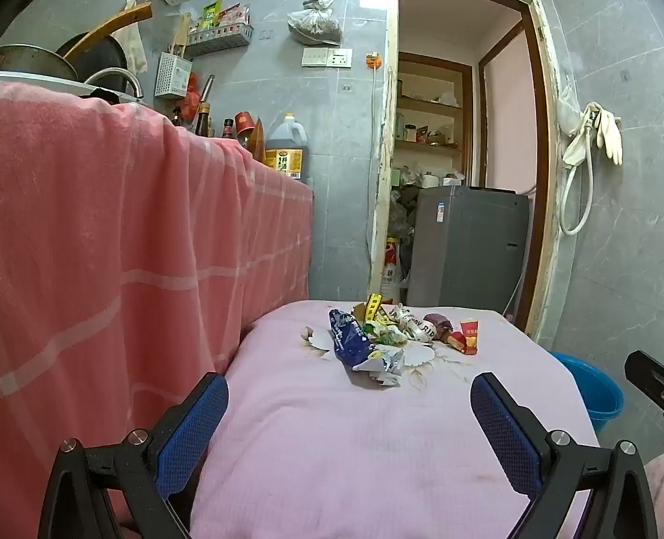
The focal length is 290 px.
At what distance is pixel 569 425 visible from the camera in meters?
0.192

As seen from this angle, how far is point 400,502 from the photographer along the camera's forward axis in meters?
0.145

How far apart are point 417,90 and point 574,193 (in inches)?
66.53

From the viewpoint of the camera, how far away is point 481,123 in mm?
1803

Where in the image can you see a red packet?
(470, 333)

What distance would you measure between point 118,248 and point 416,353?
0.336m

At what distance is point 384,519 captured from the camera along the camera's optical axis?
5.21 inches

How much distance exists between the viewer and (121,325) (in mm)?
158

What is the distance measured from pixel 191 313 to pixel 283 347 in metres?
0.171

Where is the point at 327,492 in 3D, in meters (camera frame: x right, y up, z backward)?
(-0.005, -0.154, -0.157)

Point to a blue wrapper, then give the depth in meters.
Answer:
(347, 338), 0.363 meters

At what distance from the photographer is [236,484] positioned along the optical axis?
0.510 feet

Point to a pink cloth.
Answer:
(369,446)

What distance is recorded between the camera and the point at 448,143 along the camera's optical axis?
80.09 inches

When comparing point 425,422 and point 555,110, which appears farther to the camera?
point 555,110

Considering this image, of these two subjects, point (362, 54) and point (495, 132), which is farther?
point (495, 132)

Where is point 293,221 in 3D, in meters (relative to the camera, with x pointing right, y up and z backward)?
(-0.083, 0.104, -0.610)

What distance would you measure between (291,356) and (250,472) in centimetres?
17.3

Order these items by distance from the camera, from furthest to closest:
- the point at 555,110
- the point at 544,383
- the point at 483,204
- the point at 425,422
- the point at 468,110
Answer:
1. the point at 468,110
2. the point at 483,204
3. the point at 555,110
4. the point at 544,383
5. the point at 425,422

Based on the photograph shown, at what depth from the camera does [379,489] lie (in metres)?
0.158
